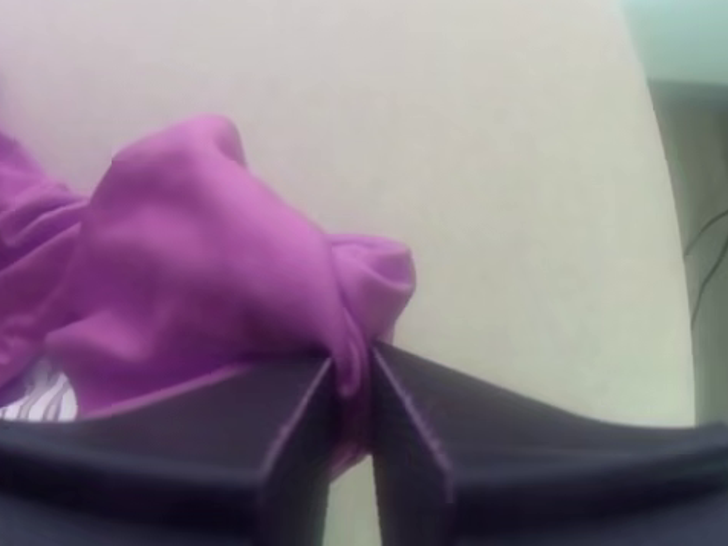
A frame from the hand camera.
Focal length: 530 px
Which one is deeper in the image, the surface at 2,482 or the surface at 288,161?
The surface at 288,161

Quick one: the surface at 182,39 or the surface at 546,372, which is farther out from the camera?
The surface at 182,39

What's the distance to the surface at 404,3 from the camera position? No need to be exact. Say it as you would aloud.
Twenty-eight centimetres

